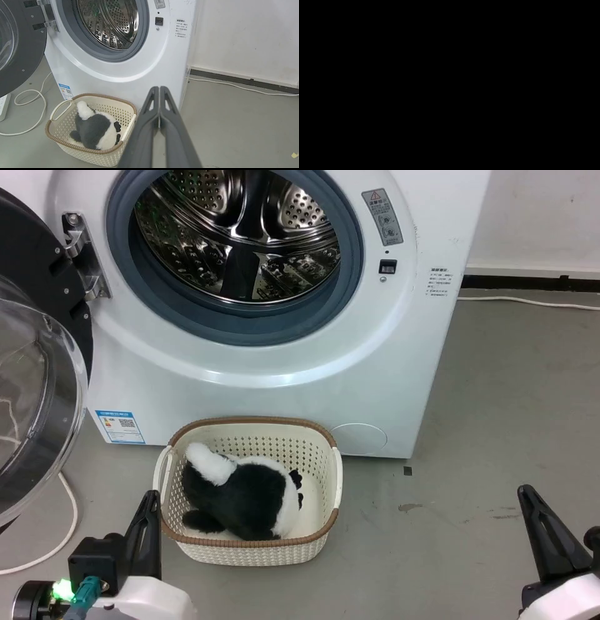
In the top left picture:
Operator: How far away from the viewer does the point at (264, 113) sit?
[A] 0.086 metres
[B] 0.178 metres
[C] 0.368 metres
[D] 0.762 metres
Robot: [D]
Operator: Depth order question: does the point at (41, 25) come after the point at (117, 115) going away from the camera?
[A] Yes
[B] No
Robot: [B]
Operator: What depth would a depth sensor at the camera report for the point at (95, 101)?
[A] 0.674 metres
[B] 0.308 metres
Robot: [A]
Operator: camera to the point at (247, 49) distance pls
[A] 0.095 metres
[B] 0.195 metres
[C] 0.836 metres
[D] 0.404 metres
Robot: [C]
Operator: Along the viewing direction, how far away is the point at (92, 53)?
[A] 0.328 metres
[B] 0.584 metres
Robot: [B]
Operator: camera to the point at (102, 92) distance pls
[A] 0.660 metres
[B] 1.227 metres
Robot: [A]
